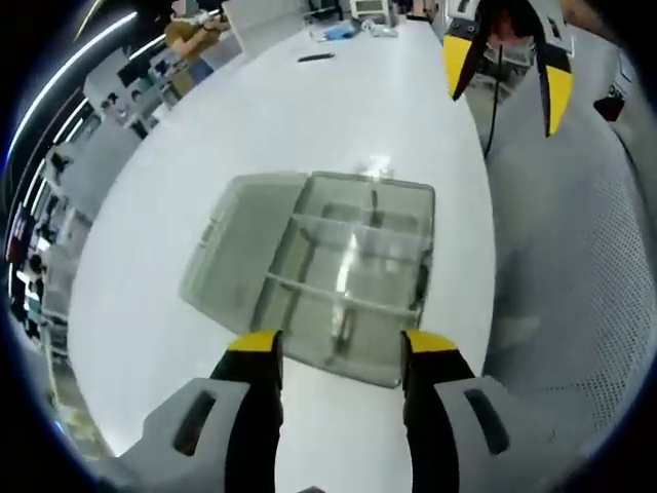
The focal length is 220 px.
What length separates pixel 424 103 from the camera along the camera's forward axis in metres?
0.31

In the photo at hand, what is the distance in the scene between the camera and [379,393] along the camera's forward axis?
150mm

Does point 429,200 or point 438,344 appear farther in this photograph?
point 429,200

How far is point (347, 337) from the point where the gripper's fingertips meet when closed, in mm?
64

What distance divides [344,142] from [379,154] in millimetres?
56

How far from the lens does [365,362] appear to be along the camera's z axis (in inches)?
6.45

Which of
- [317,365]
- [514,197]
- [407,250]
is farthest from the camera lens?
[514,197]

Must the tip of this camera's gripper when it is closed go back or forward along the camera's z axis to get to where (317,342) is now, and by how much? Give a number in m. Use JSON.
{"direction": "forward", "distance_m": 0.053}

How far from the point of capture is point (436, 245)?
19.9 centimetres

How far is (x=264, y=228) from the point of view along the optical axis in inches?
8.73

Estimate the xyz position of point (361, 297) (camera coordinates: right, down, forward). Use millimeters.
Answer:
(21, 52, 190)

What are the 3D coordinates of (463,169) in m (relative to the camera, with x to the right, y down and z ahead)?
(0.157, -0.086, 0.232)

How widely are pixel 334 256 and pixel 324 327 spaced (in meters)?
0.07

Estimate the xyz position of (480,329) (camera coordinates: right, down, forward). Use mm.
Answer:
(130, 83, 156)

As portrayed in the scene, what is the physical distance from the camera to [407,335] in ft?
0.34

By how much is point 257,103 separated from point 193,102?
49.8 centimetres

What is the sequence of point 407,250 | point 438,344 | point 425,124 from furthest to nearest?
1. point 425,124
2. point 407,250
3. point 438,344

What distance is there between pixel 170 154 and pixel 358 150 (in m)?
0.49

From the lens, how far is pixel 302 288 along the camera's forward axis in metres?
0.16

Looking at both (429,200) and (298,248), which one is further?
(298,248)

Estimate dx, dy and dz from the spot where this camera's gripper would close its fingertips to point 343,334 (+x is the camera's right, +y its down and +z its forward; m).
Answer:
(0.007, 0.033, 0.054)

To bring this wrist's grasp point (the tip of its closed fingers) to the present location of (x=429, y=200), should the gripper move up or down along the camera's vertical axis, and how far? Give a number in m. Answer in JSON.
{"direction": "up", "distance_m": 0.082}

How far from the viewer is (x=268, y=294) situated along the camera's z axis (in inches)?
6.50

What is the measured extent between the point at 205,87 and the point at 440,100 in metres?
0.95

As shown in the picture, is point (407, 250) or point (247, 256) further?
point (247, 256)

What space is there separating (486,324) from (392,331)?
9.1 cm

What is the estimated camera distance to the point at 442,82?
13.32 inches
